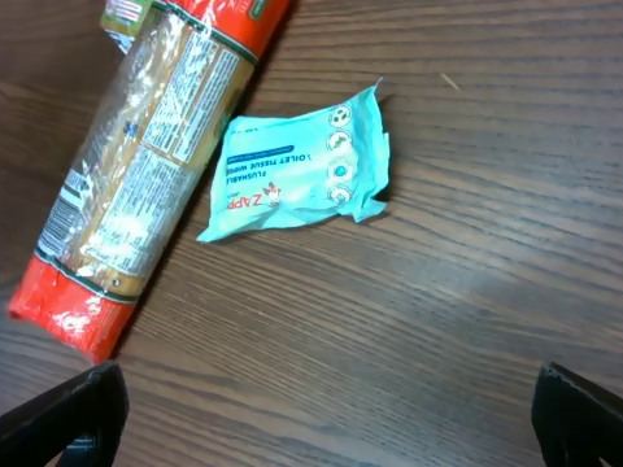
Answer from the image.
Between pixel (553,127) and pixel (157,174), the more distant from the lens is pixel (157,174).
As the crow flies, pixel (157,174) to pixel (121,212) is 1.3 inches.
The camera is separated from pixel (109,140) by 10.6 inches.
